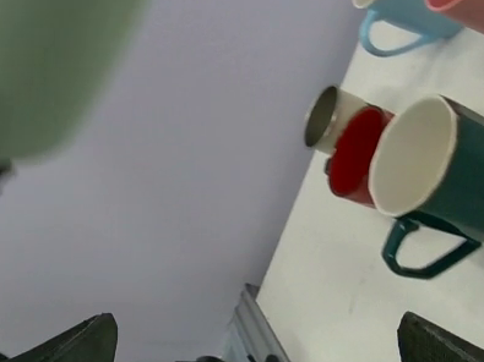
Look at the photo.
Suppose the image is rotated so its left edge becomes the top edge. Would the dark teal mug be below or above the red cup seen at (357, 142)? Below.
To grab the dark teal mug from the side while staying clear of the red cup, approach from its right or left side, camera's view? Right.
